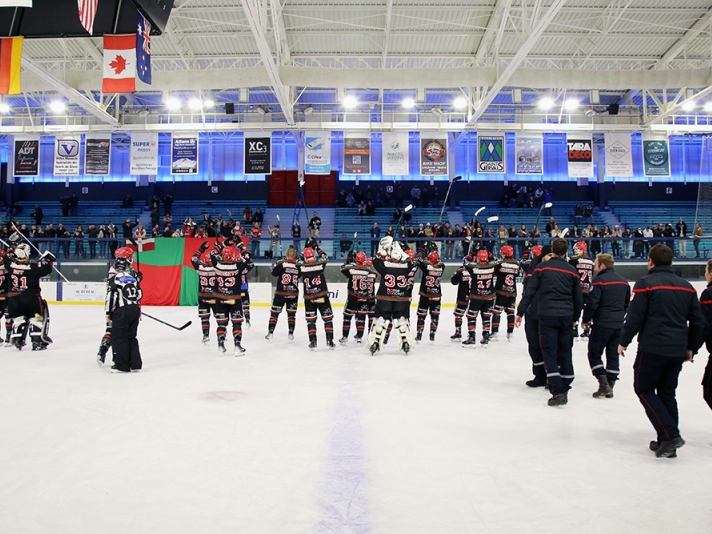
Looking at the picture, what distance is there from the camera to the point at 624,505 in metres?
3.02

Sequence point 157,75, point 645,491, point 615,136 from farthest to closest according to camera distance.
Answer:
point 615,136, point 157,75, point 645,491

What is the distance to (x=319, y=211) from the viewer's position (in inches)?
1138

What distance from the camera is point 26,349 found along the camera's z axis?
870cm

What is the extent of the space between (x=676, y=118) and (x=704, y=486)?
27196 mm

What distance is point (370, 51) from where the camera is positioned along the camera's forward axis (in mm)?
18009

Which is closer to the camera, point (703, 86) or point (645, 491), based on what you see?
point (645, 491)

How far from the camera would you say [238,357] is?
8030 mm

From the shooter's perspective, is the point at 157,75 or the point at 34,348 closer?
the point at 34,348

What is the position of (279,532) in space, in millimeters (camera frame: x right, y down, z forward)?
(-389, 1352, 2719)

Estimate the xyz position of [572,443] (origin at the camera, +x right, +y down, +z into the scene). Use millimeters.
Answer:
(1687, 1375, 4104)

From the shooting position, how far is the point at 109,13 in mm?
8537

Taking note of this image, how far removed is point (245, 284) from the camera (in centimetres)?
1134

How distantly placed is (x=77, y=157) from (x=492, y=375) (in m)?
17.7

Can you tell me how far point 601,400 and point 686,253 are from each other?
43.3 feet

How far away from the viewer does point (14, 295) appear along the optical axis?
8.41m

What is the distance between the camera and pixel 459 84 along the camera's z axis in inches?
611

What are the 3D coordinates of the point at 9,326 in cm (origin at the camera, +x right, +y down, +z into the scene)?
(-572, 98, 894)

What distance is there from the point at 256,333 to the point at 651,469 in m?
8.22

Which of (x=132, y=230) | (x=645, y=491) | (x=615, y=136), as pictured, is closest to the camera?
(x=645, y=491)

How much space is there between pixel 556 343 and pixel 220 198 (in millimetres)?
27021

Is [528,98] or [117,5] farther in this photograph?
[528,98]

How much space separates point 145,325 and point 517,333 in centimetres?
796
